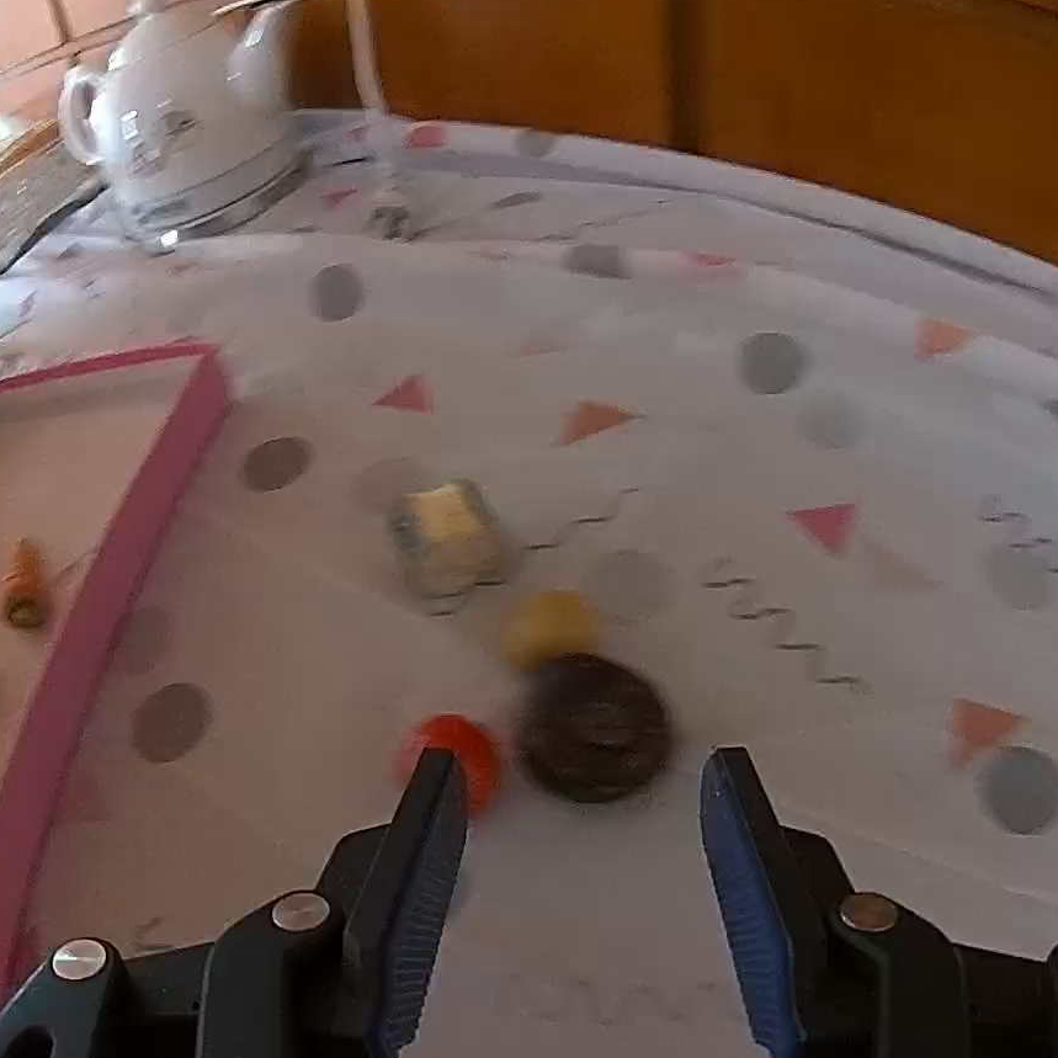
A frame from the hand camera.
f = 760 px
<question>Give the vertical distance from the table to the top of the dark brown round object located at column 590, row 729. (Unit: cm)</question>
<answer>2.0 centimetres.</answer>
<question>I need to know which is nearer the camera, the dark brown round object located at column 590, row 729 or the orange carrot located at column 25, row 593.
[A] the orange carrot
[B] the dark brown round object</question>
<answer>B</answer>
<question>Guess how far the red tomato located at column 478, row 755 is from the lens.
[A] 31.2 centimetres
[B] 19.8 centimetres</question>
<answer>B</answer>
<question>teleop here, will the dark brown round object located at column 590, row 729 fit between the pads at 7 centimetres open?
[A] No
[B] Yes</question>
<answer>B</answer>
